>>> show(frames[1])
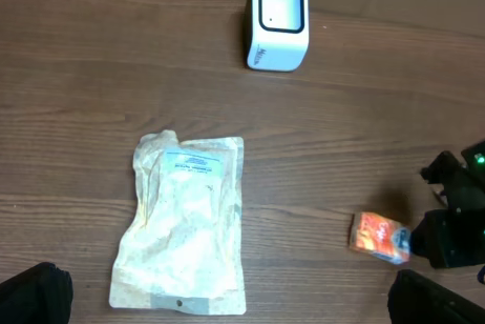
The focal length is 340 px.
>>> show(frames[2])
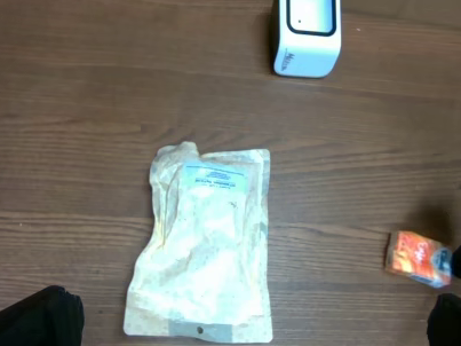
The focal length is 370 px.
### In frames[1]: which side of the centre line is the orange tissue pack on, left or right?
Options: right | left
right

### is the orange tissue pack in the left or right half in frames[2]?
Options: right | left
right

